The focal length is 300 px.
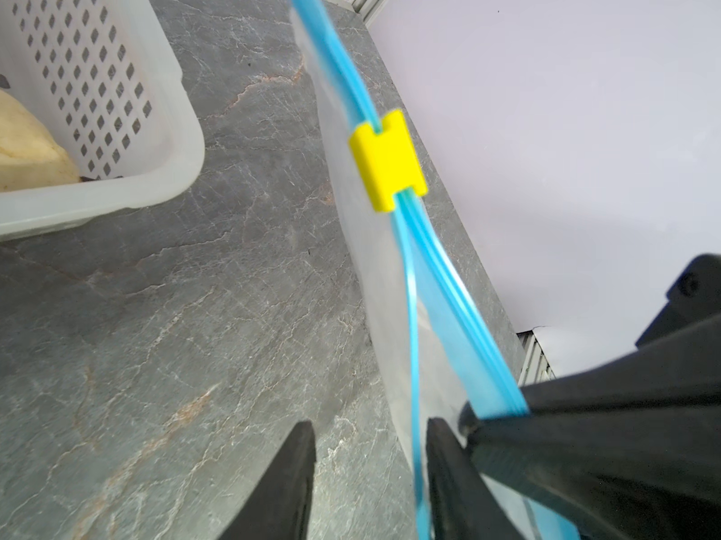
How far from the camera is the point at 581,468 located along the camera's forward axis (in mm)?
68

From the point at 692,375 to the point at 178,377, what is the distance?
0.825 feet

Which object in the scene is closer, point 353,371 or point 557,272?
point 353,371

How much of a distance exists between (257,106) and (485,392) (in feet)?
1.16

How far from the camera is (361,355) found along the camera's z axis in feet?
1.06

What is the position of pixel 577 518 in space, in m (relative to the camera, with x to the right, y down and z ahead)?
(0.056, 0.060, 0.078)

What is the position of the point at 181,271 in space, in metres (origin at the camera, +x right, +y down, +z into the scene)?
(-0.135, 0.001, 0.233)

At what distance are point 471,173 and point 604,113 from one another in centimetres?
21.5

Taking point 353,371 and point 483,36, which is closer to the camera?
point 353,371

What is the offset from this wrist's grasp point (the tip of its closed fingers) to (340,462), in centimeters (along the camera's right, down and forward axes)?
(-1.8, 11.0, 17.6)

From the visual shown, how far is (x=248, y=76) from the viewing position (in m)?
0.34

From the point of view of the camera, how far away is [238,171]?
29.1cm

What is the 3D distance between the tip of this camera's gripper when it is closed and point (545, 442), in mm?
50

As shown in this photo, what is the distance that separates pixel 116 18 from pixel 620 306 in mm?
731

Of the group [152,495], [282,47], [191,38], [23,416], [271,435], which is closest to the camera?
[23,416]

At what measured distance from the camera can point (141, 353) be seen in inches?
7.97

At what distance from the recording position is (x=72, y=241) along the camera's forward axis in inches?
7.72

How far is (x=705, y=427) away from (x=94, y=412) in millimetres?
259

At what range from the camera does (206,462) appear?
0.21 m

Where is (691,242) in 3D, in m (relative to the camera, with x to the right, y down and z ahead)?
(0.513, -0.040, 0.459)

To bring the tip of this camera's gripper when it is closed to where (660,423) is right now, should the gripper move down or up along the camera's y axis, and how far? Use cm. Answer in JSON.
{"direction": "up", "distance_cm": 1.9}

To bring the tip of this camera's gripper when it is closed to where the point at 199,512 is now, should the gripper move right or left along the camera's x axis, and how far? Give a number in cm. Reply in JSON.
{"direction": "left", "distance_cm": 10.4}

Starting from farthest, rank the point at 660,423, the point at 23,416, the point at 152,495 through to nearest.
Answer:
1. the point at 152,495
2. the point at 23,416
3. the point at 660,423

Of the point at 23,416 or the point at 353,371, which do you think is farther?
the point at 353,371

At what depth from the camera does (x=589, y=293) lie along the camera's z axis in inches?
22.00

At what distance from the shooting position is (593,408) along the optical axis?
0.07m
